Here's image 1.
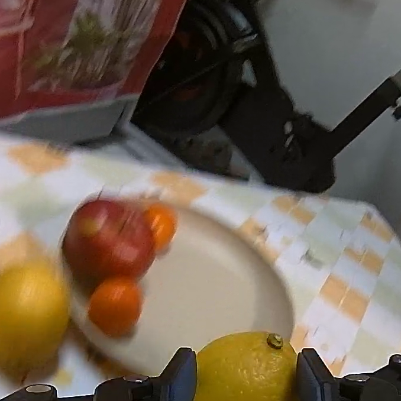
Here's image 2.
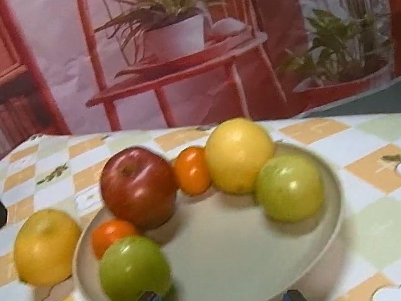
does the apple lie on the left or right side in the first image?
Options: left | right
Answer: left
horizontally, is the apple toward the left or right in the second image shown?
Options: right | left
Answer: left
